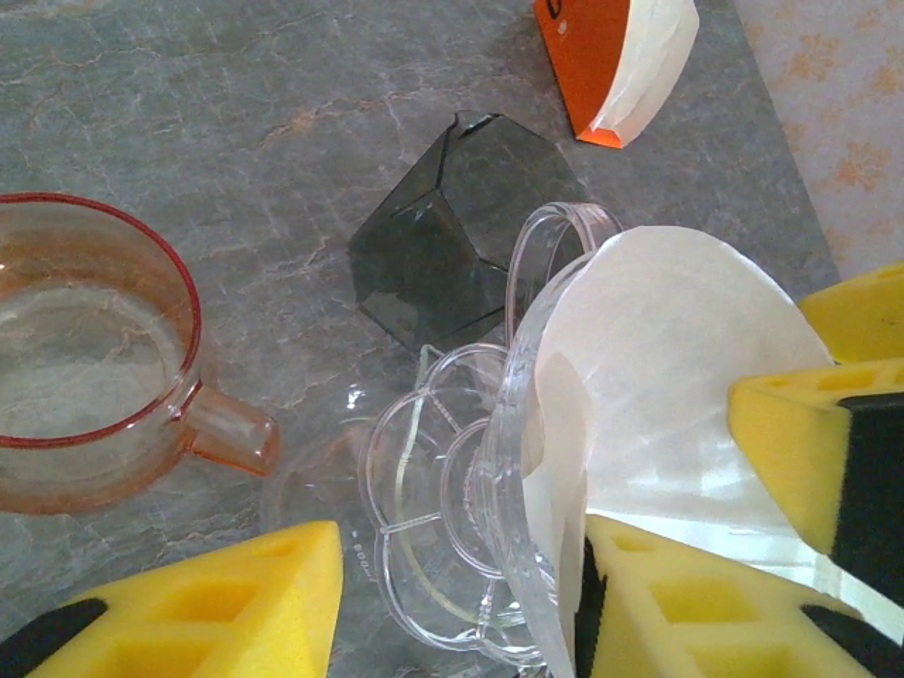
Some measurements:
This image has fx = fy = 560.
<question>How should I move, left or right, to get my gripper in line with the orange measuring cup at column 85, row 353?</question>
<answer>Left.</answer>
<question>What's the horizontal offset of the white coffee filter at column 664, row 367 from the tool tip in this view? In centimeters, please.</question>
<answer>5.4 cm to the right.</answer>
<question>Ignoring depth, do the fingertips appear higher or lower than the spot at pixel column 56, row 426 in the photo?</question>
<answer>Lower.</answer>
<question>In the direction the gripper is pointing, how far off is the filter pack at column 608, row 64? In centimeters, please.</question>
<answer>36.1 cm.</answer>
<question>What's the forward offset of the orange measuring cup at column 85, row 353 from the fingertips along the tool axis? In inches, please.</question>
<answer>5.2 in.</answer>
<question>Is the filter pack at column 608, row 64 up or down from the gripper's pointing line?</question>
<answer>Up.</answer>
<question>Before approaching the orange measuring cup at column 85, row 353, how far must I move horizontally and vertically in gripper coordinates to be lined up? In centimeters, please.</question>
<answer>15.3 cm to the left / 3.3 cm down.</answer>
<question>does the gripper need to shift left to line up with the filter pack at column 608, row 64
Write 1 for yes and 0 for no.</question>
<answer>0</answer>
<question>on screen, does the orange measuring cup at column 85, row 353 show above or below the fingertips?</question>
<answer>Above.</answer>
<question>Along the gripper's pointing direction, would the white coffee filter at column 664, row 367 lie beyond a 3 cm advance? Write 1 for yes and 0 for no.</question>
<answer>1</answer>
